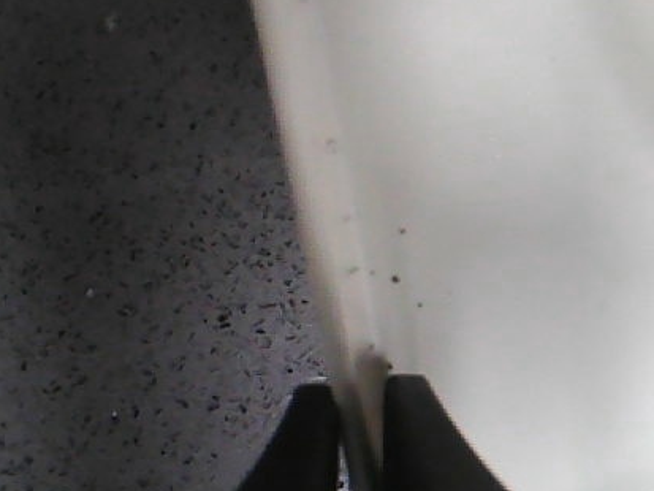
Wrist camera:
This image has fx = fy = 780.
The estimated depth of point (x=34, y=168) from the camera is 0.225 metres.
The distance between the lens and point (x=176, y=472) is 0.230 metres.
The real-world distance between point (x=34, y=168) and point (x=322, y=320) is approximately 0.092 metres.
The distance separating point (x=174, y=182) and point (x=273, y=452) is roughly 0.147 metres.
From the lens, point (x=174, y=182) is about 0.228 metres away.
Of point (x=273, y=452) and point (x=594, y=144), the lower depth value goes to point (x=273, y=452).
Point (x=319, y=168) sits 0.139 metres from the camera.
